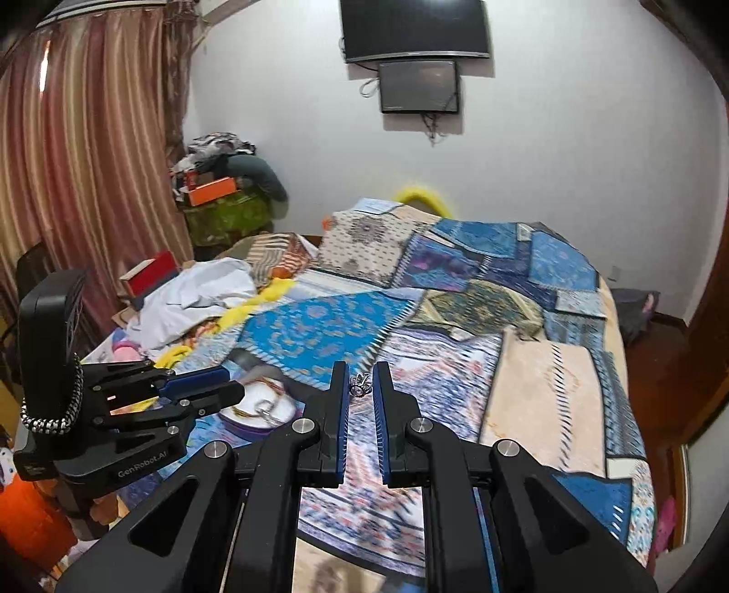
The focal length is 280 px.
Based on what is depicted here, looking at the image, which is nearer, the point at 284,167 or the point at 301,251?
the point at 301,251

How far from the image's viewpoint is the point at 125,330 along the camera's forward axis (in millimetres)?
748

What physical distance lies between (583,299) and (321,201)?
5.054 feet

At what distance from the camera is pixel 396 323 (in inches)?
17.55

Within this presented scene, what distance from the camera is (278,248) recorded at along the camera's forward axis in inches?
45.03

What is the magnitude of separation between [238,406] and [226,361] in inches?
4.20

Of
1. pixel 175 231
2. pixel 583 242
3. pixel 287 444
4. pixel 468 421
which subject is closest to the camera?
pixel 287 444

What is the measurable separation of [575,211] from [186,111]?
2.731 meters

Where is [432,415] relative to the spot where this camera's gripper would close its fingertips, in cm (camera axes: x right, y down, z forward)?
(7.4, 7.4, 12.3)

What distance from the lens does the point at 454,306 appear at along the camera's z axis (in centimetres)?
48.5

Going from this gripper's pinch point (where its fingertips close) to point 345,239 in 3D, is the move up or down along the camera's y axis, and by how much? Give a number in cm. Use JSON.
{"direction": "up", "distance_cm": 19.8}

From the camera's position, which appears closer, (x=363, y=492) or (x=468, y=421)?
(x=363, y=492)

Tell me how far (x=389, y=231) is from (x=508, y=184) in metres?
0.940

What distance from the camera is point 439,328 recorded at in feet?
1.324

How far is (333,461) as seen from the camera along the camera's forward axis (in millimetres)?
67

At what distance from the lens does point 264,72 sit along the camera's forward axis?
1.287 metres

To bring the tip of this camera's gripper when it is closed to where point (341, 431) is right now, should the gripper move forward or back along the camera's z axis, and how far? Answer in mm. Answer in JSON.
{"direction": "back", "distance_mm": 52}

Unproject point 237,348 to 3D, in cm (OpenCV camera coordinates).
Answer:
(-18.4, 7.3, 41.1)

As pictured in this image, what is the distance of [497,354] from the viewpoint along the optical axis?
31.3cm

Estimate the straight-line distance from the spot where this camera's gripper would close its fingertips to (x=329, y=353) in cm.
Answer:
27.0

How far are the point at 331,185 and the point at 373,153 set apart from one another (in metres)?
0.345

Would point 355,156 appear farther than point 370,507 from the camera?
Yes

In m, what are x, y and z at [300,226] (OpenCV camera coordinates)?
(-0.369, -0.510, 1.857)

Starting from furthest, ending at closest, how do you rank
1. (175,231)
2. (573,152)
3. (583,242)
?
(175,231) → (583,242) → (573,152)

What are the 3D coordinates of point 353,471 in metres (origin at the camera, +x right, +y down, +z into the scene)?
(-0.001, 0.150, 0.218)

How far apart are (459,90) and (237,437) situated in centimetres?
147.2

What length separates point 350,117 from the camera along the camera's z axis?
131.3cm
